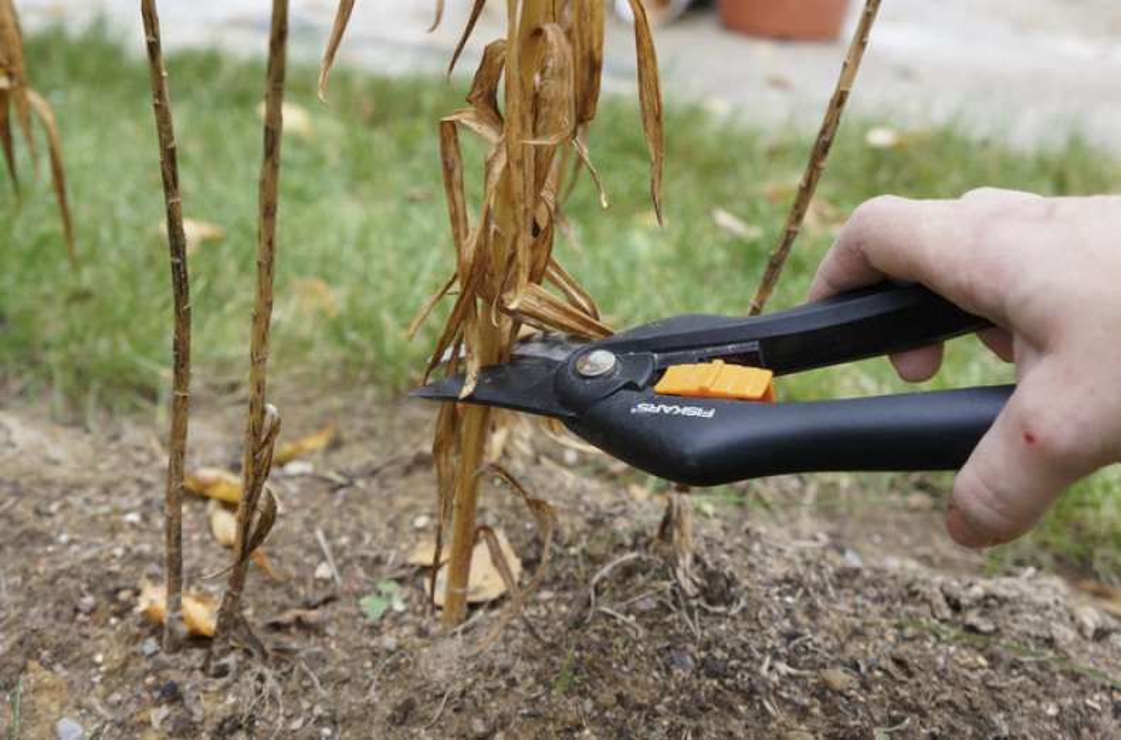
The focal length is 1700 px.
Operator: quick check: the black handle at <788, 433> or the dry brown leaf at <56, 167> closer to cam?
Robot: The black handle
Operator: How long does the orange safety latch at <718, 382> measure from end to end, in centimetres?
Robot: 3.0 centimetres
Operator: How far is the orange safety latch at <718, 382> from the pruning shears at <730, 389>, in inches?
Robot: 0.2 inches
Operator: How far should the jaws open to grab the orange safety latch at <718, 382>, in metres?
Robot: 0.010 metres
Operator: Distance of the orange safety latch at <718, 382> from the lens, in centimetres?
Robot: 45.1 centimetres
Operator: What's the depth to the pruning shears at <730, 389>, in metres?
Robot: 0.447 metres
